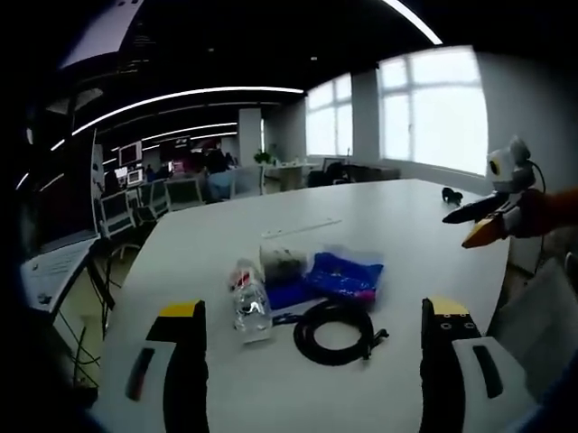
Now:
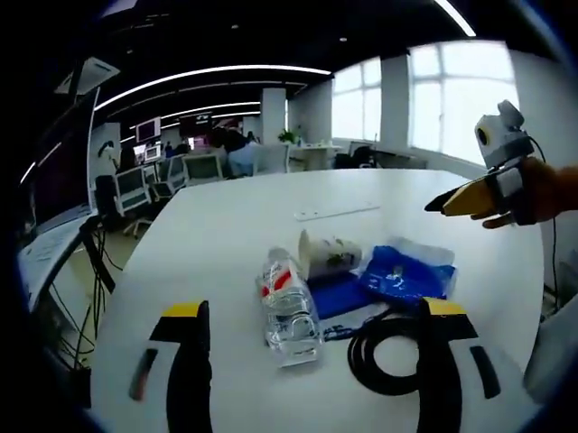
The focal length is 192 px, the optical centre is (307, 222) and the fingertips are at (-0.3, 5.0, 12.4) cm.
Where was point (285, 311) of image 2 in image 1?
[246, 303]
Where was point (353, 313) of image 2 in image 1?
[301, 304]
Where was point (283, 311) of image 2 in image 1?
[244, 304]
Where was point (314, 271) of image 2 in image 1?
[269, 274]
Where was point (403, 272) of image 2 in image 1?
[341, 272]
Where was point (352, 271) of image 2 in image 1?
[303, 275]
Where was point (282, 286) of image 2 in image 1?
[243, 286]
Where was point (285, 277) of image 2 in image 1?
[245, 279]
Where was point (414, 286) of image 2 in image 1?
[352, 282]
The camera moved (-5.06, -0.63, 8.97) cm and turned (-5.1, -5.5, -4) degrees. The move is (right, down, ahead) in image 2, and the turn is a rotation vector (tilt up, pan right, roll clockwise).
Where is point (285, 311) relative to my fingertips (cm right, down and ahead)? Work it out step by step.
Match in image 1: (246, 303)
Lens distortion: too large to triangulate
Depth ≈ 18.3 cm
Right of the camera ≈ -2.3 cm
Down from the camera ≈ 9.2 cm
Offset = (right, down, depth) - fingertips = (-2.3, 9.2, 18.3) - (-0.3, 5.0, 12.4) = (-2.0, 4.2, 5.9) cm
Between the fingers? no
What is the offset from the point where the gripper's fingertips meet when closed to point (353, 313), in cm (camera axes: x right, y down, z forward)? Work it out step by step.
Match in image 1: (301, 304)
Lens distortion: too large to triangulate
Depth ≈ 22.7 cm
Right of the camera ≈ 6.1 cm
Down from the camera ≈ 12.0 cm
Offset = (right, down, depth) - fingertips = (6.1, 12.0, 22.7) - (-0.3, 5.0, 12.4) = (6.4, 7.0, 10.3) cm
Between the fingers? no
